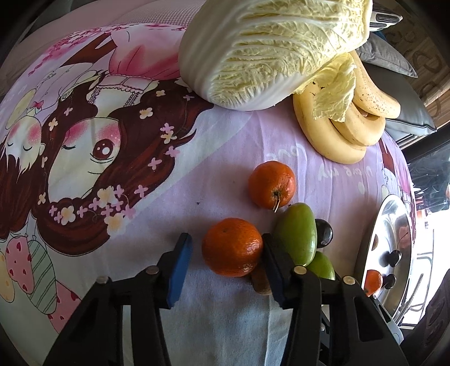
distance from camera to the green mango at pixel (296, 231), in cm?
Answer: 11.2
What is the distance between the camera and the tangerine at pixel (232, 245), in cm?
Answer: 9.9
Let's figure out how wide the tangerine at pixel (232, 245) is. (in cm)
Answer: 3.8
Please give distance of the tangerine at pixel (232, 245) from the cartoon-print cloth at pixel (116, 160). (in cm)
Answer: 11.0
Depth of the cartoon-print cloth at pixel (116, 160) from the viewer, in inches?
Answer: 4.7
